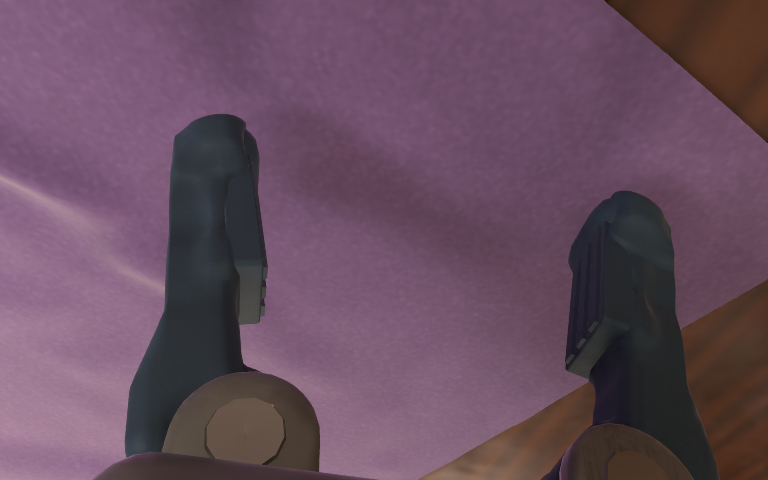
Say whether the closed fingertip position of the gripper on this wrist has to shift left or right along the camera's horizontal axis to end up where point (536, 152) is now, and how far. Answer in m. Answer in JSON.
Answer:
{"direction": "right", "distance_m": 0.028}

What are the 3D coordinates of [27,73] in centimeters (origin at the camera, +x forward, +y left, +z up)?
(12.3, 8.1, 3.8)

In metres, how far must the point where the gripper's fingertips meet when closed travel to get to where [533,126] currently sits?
0.031

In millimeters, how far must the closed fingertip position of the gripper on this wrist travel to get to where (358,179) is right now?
23

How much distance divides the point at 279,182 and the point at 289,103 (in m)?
0.023

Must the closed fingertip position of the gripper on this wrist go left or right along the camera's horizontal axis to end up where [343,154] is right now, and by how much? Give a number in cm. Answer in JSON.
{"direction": "left", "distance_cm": 1.9}

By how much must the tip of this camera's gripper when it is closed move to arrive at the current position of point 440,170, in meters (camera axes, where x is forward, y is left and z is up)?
(0.014, -0.005, 0.007)

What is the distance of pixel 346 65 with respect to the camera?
119 mm

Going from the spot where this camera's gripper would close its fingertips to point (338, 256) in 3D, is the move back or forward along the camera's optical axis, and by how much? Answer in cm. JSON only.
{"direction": "forward", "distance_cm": 3.5}

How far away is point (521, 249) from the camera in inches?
6.03

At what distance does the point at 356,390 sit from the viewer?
0.666 ft

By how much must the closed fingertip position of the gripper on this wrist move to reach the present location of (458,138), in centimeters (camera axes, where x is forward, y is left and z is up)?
(0.8, -0.9, 1.4)

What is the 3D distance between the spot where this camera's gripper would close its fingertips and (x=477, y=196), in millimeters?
25

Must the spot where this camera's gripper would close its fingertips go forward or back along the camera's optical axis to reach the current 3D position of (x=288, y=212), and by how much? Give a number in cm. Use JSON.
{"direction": "forward", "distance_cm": 2.5}

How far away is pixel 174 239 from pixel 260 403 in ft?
0.114

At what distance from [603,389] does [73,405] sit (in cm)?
20.9

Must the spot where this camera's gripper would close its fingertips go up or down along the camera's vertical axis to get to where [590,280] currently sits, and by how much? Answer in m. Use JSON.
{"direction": "down", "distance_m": 0.019}

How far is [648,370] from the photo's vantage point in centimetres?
8.6

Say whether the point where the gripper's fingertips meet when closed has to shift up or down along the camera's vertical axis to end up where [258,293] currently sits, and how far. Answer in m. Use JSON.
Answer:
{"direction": "down", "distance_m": 0.020}

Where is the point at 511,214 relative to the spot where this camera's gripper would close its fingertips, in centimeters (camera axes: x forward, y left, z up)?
(2.3, -2.5, -0.4)
